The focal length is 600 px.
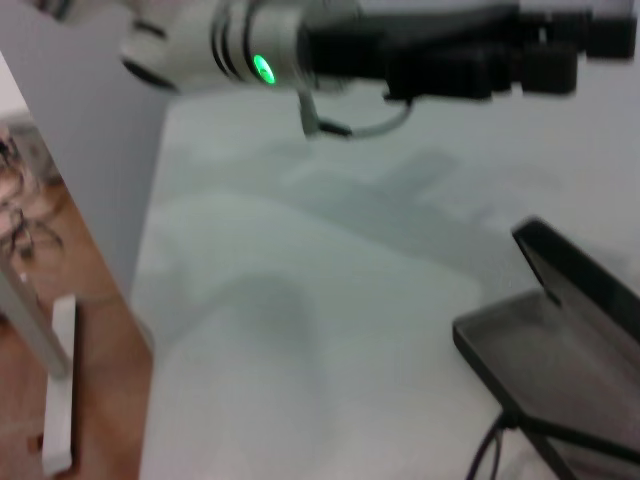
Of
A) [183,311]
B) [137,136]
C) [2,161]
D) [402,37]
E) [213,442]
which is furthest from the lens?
[2,161]

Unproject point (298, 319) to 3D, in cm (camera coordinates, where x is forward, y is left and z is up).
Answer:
(42.1, 2.0, -5.4)

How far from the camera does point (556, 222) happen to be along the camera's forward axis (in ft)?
1.558

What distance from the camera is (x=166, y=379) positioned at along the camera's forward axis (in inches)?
15.43

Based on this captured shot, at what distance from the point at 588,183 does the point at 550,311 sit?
0.545ft

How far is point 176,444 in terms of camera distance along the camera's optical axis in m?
0.352

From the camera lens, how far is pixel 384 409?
1.166 ft

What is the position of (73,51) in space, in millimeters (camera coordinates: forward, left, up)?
(713, 295, 222)

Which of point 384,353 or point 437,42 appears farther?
point 384,353

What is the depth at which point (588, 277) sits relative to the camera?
0.337m

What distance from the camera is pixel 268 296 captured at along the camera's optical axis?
44.3 centimetres

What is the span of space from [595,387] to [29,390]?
1235mm

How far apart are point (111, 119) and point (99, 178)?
0.093 metres

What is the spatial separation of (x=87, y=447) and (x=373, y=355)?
0.961 meters

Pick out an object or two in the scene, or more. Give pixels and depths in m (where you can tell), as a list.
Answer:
- glasses (508, 421)
- case (561, 345): 0.371 m

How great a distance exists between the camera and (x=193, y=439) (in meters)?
0.353

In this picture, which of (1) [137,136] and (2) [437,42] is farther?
(1) [137,136]

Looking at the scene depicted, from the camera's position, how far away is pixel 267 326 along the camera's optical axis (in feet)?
1.373
